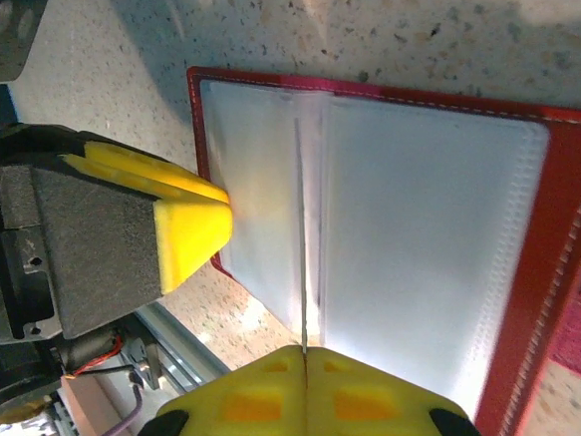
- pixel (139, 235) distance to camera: 13.0 centimetres
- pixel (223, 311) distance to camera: 23.8 centimetres
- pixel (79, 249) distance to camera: 12.6 centimetres
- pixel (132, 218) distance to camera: 12.8 centimetres
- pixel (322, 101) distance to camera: 12.2 centimetres
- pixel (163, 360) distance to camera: 37.0 centimetres
